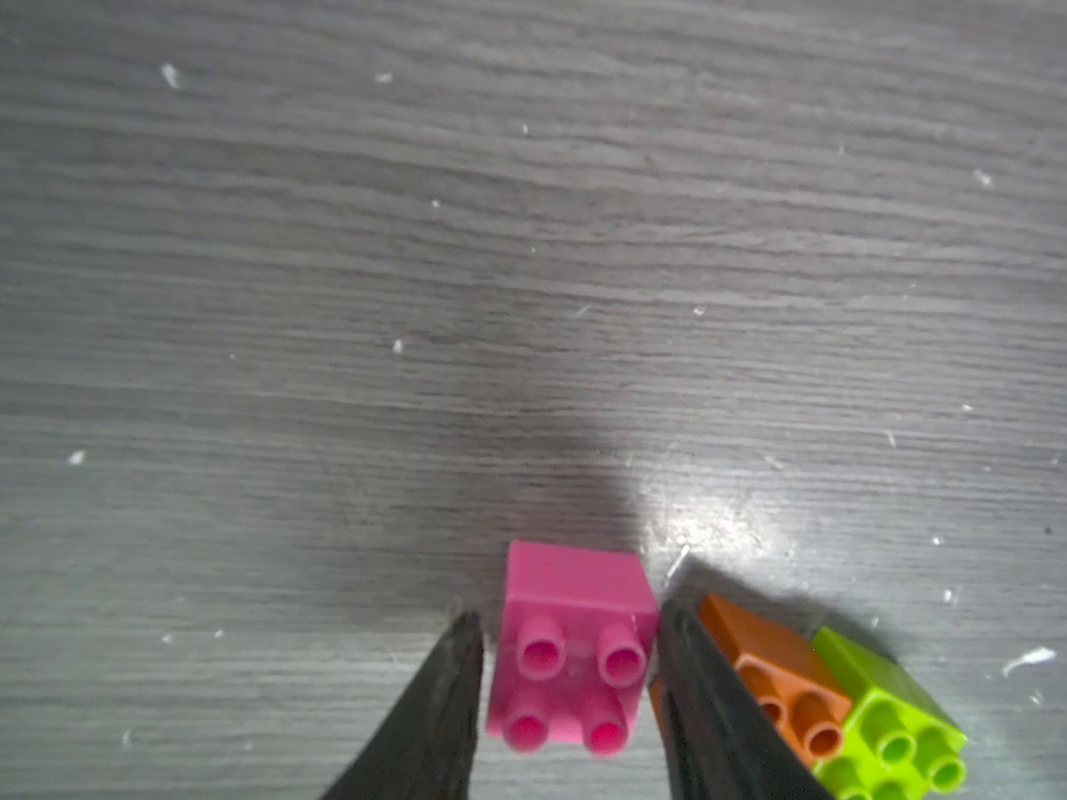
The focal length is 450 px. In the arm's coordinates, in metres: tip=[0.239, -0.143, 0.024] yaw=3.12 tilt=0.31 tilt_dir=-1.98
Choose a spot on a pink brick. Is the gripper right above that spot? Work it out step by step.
Pink brick: pixel (572, 659)
Going straight down, the gripper lands at: (565, 639)
Gap right in the image ≈ 0.001 m
Gap up in the image ≈ 0.002 m
Image right, in the arm's axes = (cos(yaw), sin(yaw)) = (cos(3.12), sin(3.12)) = (-1.000, 0.022)
Image up, in the arm's axes = (-sin(yaw), cos(yaw)) = (-0.022, -1.000)
Move = gap right × image right + gap up × image up = 0.001 × (-1.000, 0.022) + 0.002 × (-0.022, -1.000) = (-0.001, -0.002) m
Goal = tip + move = (0.239, -0.143) + (-0.001, -0.002) = (0.238, -0.145) m
Distance to move = √((-0.001)² + (-0.002)²) = 0.002 m
Lined up (within 0.02 m)? 0.002 < 0.02, so yes
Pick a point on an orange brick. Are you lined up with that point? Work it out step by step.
Orange brick: pixel (781, 664)
Going straight down, the gripper lands at: (565, 639)
Gap right in the image ≈ 0.047 m
Gap up in the image ≈ -0.007 m
Image right, in the arm's axes = (cos(yaw), sin(yaw)) = (cos(3.12), sin(3.12)) = (-1.000, 0.022)
Image up, in the arm's axes = (-sin(yaw), cos(yaw)) = (-0.022, -1.000)
Move = gap right × image right + gap up × image up = 0.047 × (-1.000, 0.022) + (-0.007) × (-0.022, -1.000) = (-0.047, 0.008) m
Goal = tip + move = (0.239, -0.143) + (-0.047, 0.008) = (0.192, -0.135) m
Distance to move = √((-0.047)² + 0.008²) = 0.048 m
Lined up (within 0.02 m)? 0.048 ≥ 0.02, so no
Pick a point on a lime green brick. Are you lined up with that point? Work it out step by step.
Lime green brick: pixel (883, 719)
Going straight down, the gripper lands at: (565, 639)
Gap right in the image ≈ 0.070 m
Gap up in the image ≈ -0.019 m
Image right, in the arm's axes = (cos(yaw), sin(yaw)) = (cos(3.12), sin(3.12)) = (-1.000, 0.022)
Image up, in the arm's axes = (-sin(yaw), cos(yaw)) = (-0.022, -1.000)
Move = gap right × image right + gap up × image up = 0.070 × (-1.000, 0.022) + (-0.019) × (-0.022, -1.000) = (-0.070, 0.021) m
Goal = tip + move = (0.239, -0.143) + (-0.070, 0.021) = (0.169, -0.122) m
Distance to move = √((-0.070)² + 0.021²) = 0.073 m
Lined up (within 0.02 m)? 0.073 ≥ 0.02, so no
